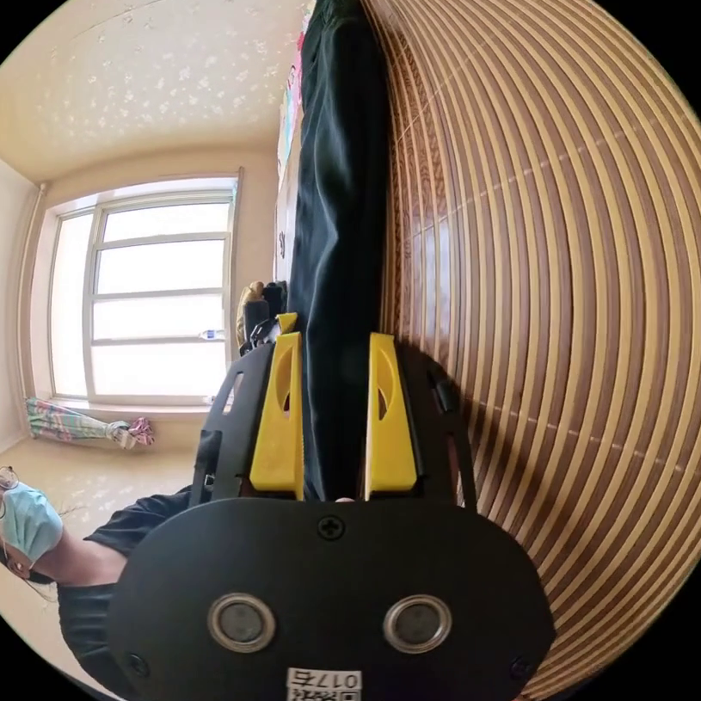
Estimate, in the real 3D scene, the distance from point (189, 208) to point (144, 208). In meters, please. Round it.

0.5 m.

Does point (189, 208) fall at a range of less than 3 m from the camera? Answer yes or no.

Yes.

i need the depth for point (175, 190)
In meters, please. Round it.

1.4 m.

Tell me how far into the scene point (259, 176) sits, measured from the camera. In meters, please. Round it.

1.5 m.

